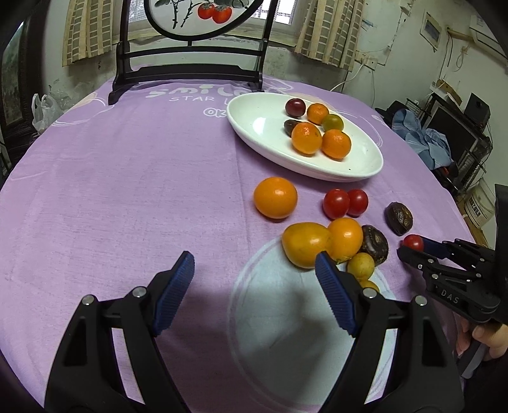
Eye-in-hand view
The orange at (276, 197) is roughly 3.8 cm across.
The z-distance from the camera to the white plate at (258, 116) is 30.7 cm.
Measured point to point, the orange at (276, 197) and the dark brown fruit at (399, 217) are 16.4 cm apart.
